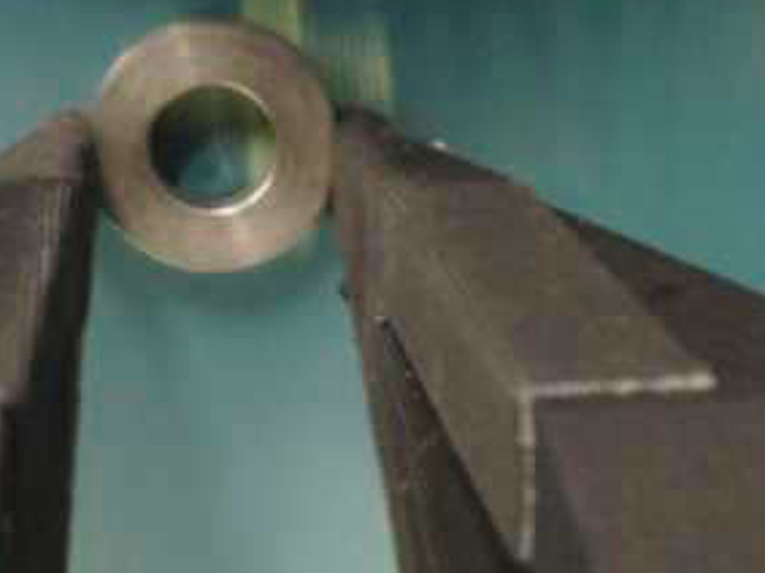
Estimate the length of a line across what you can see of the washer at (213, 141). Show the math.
Actual span ≈ 2.3 cm
Edge pixels: (207, 21), (220, 272)
Apparent span = √((220 − 207)² + (272 − 21)²) = 251 px
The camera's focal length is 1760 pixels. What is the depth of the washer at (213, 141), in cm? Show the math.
Distance = focal length × actual span / apparent span = 1760 × 2.3 / 251 = 16.1 cm
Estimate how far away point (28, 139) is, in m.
0.146
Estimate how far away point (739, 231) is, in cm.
16.6
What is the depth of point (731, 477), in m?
0.082
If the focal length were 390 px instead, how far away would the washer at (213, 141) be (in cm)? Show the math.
Distance = focal length × actual span / apparent span = 390 × 2.3 / 251 = 3.6 cm
